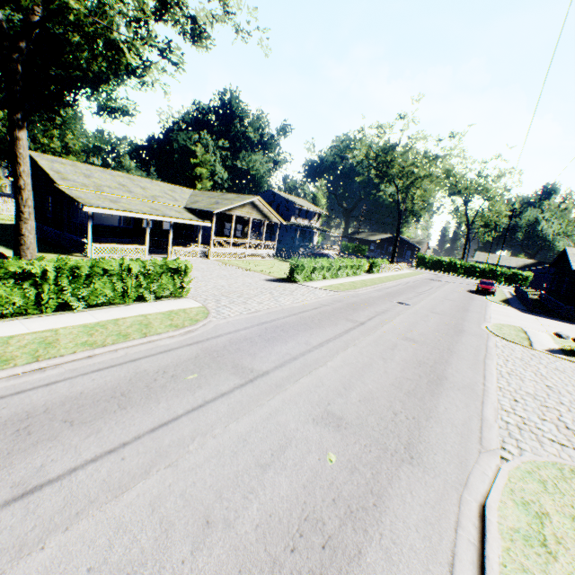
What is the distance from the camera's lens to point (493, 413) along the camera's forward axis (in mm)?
7848

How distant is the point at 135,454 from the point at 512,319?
2558 centimetres

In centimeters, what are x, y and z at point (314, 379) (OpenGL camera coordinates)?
(75, -262, -817)

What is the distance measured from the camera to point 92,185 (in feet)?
73.0

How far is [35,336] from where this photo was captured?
7.89m

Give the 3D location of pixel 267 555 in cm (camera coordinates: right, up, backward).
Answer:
(-26, -341, -365)

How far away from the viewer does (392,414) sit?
7.08m

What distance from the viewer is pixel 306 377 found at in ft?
26.9

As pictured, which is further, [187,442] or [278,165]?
[278,165]

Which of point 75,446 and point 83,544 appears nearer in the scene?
point 83,544

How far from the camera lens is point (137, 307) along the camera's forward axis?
11.3m

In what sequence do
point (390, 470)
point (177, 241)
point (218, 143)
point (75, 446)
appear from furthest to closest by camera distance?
point (218, 143)
point (177, 241)
point (390, 470)
point (75, 446)

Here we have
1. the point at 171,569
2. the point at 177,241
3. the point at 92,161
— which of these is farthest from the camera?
the point at 92,161

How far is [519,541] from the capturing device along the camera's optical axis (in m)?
4.27

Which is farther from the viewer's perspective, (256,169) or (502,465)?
(256,169)

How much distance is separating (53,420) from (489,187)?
82084 mm

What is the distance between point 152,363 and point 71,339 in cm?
253

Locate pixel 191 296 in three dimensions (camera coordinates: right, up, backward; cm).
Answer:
(-481, -43, -1446)

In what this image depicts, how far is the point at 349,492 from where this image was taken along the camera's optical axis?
475cm

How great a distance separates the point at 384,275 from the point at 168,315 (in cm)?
3114

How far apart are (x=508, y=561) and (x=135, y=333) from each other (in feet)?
31.5

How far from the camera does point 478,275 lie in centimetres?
5831

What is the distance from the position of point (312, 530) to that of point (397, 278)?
34.2 meters
